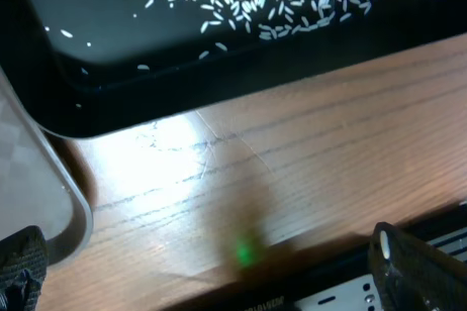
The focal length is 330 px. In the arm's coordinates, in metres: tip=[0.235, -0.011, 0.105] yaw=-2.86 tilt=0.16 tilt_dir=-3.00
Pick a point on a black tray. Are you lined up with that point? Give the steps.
Black tray: at (86, 94)
Going straight down, the gripper lands at: (171, 106)
Error right in the image ≈ -0.049 m
Error up in the image ≈ 0.012 m
Image right, in the arm's axes = (cos(yaw), sin(yaw)) = (cos(-2.86), sin(-2.86)) = (-0.961, -0.278)
Image up, in the arm's axes = (-sin(yaw), cos(yaw)) = (0.278, -0.961)
Move = error right * image right + error up * image up = -0.049 * (-0.961, -0.278) + 0.012 * (0.278, -0.961) = (0.050, 0.002) m
Target = tip + move = (0.235, -0.011) + (0.050, 0.002) = (0.285, -0.009) m
Length of the move = sqrt(0.050^2 + 0.002^2) = 0.050 m
Lined up (within 0.02 m)? 0.050 >= 0.02, so no
